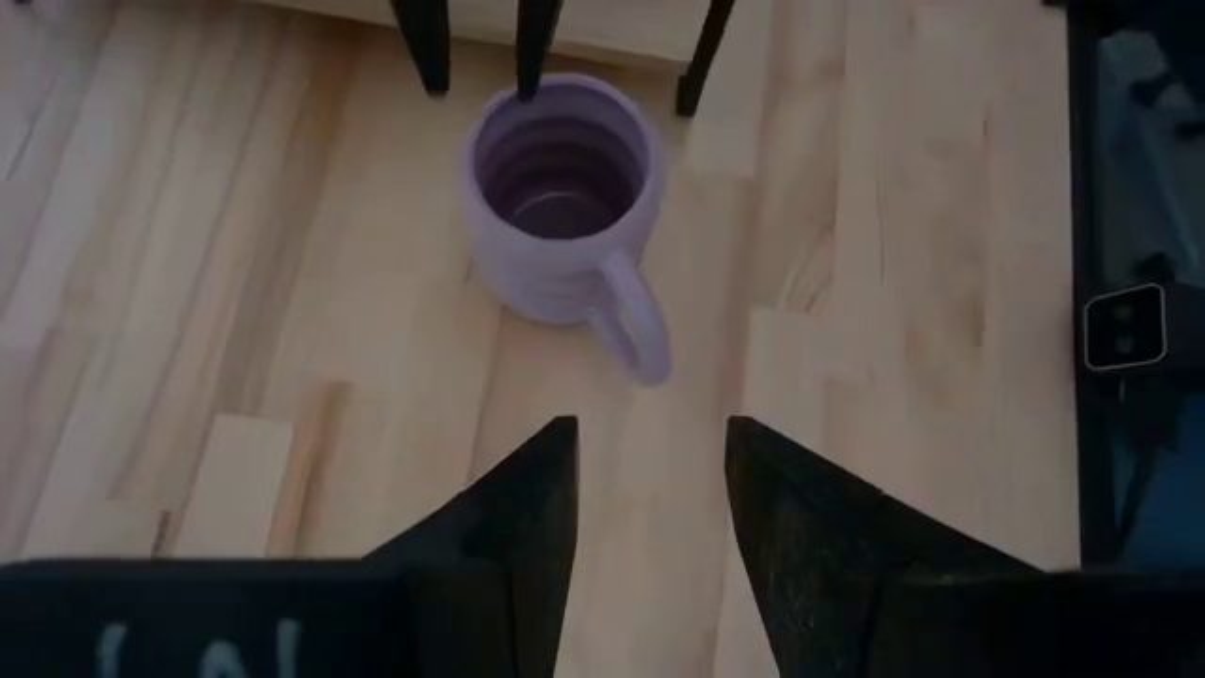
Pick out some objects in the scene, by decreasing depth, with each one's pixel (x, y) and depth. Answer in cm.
1. purple mug: [563, 189], 30.9 cm
2. wooden board: [230, 509], 30.5 cm

